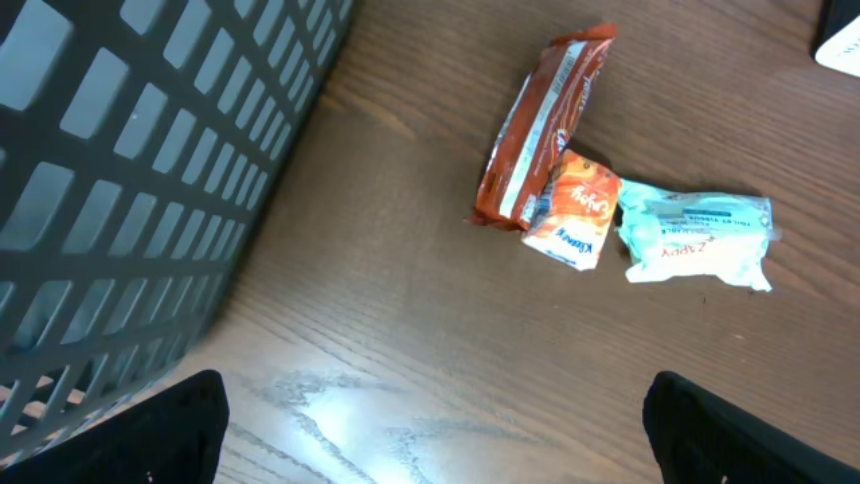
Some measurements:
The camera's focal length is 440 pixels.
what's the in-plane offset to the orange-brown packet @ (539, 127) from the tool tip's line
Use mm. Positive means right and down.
(76, -9)
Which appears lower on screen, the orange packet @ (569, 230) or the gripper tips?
the gripper tips
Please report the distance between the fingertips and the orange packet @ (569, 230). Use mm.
234
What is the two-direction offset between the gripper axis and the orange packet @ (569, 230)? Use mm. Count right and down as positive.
(95, 54)
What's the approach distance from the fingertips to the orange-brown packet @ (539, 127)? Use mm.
247
